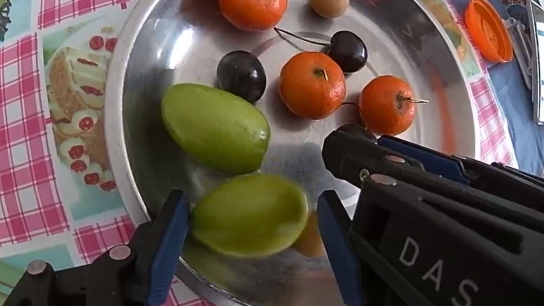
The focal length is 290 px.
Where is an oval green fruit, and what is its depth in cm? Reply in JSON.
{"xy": [248, 216], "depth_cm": 10.2}
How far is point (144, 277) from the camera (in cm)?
6.7
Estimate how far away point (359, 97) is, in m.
0.184
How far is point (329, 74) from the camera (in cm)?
14.7
